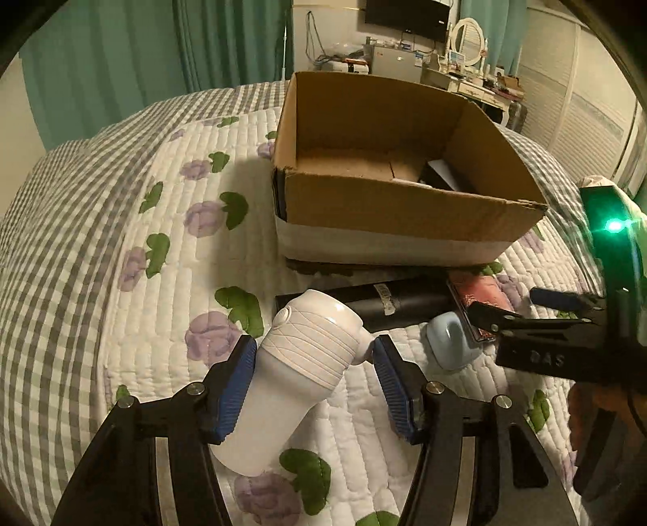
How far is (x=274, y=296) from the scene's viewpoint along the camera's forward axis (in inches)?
7.54

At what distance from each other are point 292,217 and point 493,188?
22.0cm

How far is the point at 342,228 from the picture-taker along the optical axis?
0.156 metres

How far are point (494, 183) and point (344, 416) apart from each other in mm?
263

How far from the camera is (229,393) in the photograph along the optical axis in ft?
0.241

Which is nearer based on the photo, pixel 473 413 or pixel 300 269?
pixel 473 413

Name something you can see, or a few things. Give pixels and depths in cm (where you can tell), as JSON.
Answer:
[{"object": "open cardboard box", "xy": [404, 211], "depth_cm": 13.9}, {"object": "dresser", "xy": [477, 81]}]

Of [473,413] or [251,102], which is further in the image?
[251,102]

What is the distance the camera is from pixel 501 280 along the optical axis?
214 millimetres

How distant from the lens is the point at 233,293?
18.2cm

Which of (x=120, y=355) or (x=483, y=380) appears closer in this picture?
(x=120, y=355)

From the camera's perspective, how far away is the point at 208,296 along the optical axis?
0.176 metres

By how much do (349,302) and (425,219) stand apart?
8.1 centimetres

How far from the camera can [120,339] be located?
5.73 inches

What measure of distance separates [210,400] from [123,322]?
148 mm

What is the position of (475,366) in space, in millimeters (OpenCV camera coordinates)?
(141, 78, 173)

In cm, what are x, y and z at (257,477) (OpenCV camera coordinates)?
(-3.6, 12.7, 11.7)

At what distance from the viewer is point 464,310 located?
0.180 metres
